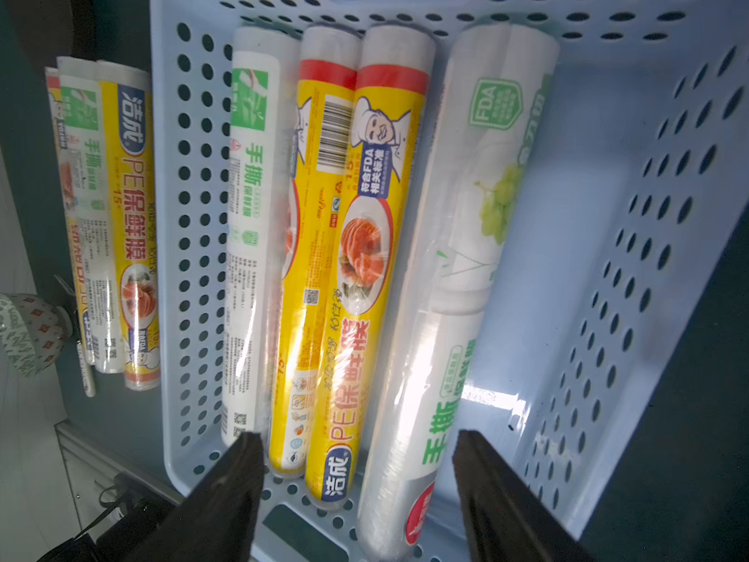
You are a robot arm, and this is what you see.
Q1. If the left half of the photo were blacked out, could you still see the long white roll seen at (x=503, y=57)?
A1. yes

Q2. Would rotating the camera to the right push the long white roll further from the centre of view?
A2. no

